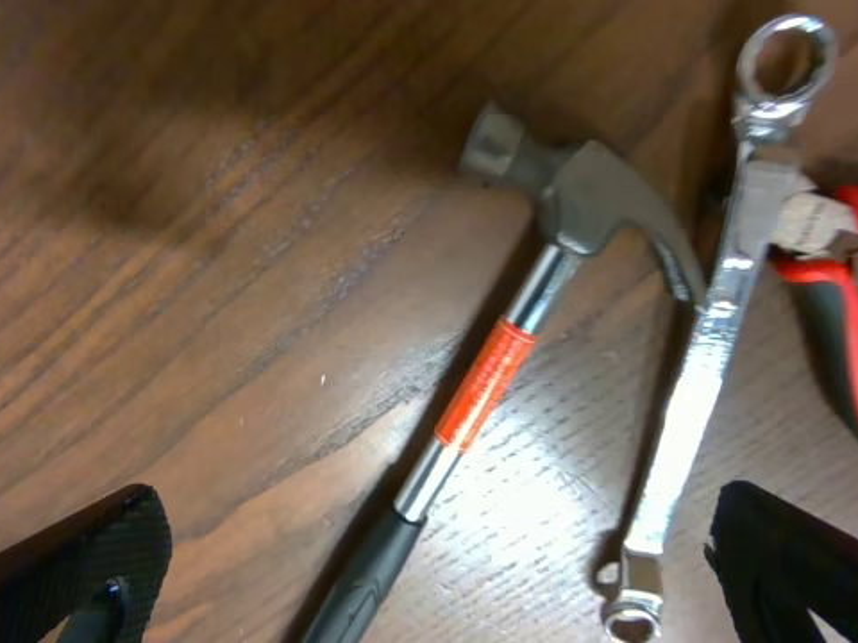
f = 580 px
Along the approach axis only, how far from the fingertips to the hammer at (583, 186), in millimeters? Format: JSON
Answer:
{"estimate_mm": 52}
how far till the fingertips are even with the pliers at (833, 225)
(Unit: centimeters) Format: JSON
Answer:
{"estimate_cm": 5}
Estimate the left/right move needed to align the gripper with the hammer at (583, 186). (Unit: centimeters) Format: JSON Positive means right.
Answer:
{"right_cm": 3}
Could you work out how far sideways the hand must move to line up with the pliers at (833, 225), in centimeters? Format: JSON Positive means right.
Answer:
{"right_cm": 9}
